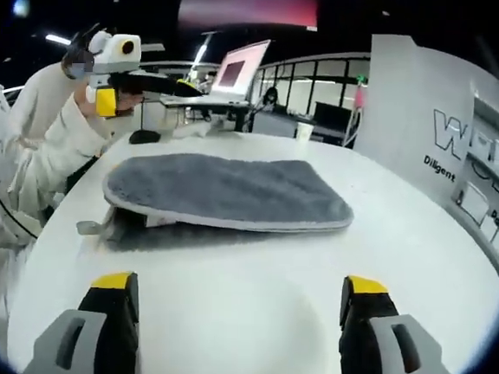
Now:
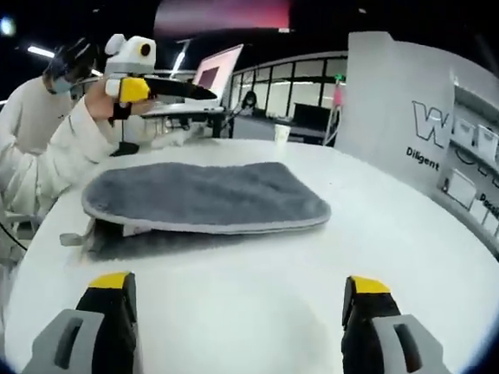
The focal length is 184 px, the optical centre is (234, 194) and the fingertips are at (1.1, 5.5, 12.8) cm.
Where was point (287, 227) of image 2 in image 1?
[313, 228]
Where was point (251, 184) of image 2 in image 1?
[277, 182]
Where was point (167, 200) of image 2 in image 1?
[193, 192]
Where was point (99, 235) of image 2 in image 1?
[119, 223]
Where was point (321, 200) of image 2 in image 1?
[345, 203]
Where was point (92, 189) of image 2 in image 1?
[113, 175]
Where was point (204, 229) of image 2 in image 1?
[232, 225]
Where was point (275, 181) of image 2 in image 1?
[301, 180]
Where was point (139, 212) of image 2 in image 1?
[163, 203]
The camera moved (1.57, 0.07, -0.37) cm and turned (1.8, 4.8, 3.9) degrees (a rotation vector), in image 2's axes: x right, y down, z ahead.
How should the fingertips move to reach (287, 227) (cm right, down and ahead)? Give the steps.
Match in image 1: (313, 228)
Lens distortion: too large to triangulate
Estimated depth ≈ 20.4 cm
Right of the camera ≈ 6.0 cm
Down from the camera ≈ 3.8 cm
From the fingertips = (right, down, depth) − fingertips = (6.0, 3.8, 20.4) − (1.1, 5.5, 12.8) = (4.9, -1.7, 7.6) cm
Between the fingers? no
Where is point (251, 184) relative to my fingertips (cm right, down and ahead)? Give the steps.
Match in image 1: (277, 182)
Lens distortion: small
Without the rotation = (277, 182) rotated by (-1.8, -4.8, -3.9) degrees = (260, 186)
Disparity in x = 260 − 251 = 9 px, too small to triangulate
Estimated depth ≈ 29.2 cm
Right of the camera = (x − centre x) × depth ÷ focal length = (251 − 234) × 29.2 ÷ 184 = 2.7 cm
Down from the camera = (y − centre y) × depth ÷ focal length = (184 − 194) × 29.2 ÷ 184 = -1.6 cm
From the fingertips = (right, down, depth) − fingertips = (2.7, -1.6, 29.2) − (1.1, 5.5, 12.8) = (1.6, -7.1, 16.4) cm
Between the fingers? no
